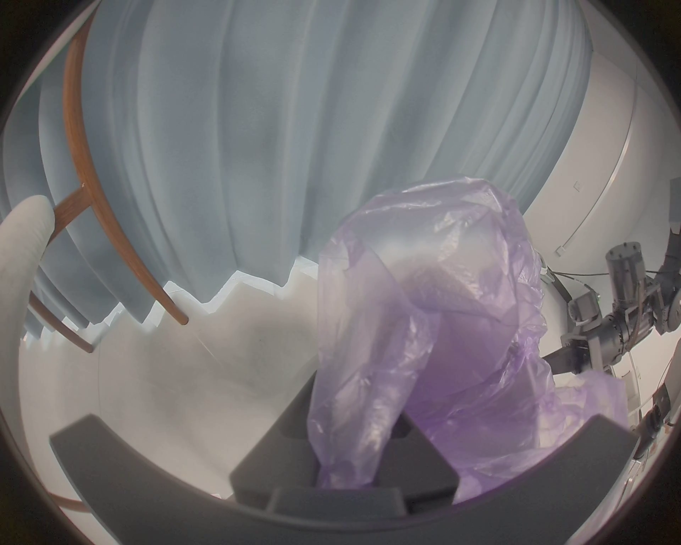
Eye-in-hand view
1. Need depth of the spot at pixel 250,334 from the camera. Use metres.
It's 0.424 metres away.
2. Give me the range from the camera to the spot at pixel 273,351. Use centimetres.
It's about 41.3 centimetres away.
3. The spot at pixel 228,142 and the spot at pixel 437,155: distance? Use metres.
Just about 0.579 metres.
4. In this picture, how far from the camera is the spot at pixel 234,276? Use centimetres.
Its depth is about 51.2 centimetres.
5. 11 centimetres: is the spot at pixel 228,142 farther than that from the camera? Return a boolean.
true
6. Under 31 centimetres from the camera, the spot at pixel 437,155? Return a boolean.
false
